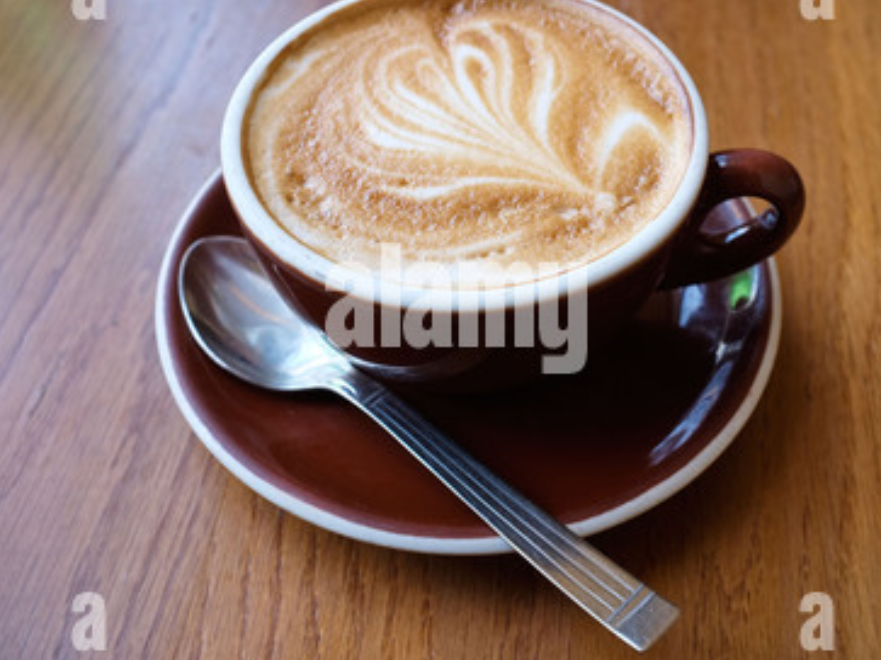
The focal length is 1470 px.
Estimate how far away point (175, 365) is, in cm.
35.2
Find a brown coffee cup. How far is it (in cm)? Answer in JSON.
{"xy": [518, 306], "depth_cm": 31.0}
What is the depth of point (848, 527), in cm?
33.6
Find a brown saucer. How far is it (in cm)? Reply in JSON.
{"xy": [515, 430], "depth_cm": 34.7}
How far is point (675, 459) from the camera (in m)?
0.330
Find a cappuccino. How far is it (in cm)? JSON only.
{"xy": [467, 132], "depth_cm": 35.5}
